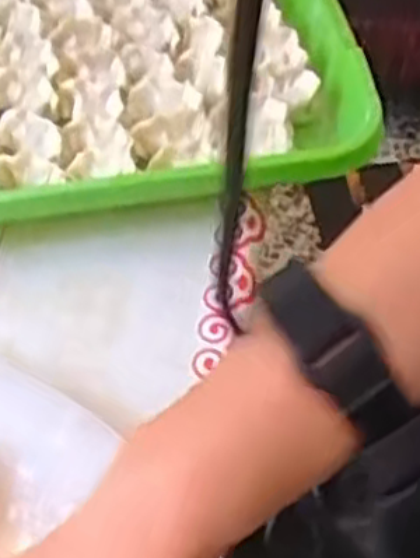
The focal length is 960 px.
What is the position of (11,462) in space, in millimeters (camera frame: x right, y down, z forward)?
(-90, 83, 427)

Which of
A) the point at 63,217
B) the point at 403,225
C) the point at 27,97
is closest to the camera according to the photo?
the point at 403,225

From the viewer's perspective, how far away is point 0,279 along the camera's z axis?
0.514m

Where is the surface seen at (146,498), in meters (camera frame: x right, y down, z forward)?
(-0.022, 0.076, 0.326)

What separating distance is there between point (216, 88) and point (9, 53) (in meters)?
0.127

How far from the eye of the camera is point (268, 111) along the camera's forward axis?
0.558 metres

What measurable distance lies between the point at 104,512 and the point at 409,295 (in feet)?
0.424

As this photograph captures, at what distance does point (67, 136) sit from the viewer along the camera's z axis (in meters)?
0.571

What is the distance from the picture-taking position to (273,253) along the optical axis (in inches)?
55.27

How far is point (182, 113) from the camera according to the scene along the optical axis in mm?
564

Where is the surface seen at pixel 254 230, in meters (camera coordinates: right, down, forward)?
(0.024, -0.027, 0.544)

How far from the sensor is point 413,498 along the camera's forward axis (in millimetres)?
312

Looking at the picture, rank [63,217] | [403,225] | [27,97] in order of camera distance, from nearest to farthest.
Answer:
1. [403,225]
2. [63,217]
3. [27,97]

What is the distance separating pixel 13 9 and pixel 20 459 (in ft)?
1.031

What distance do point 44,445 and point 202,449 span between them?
5.33 inches

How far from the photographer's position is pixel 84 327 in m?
0.480

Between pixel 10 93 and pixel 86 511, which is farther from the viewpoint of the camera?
pixel 10 93

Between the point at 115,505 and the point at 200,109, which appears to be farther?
the point at 200,109

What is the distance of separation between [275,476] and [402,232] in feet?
0.296

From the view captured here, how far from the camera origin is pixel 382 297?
12.42 inches

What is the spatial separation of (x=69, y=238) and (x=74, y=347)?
7.3 cm

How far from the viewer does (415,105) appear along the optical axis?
1615 mm
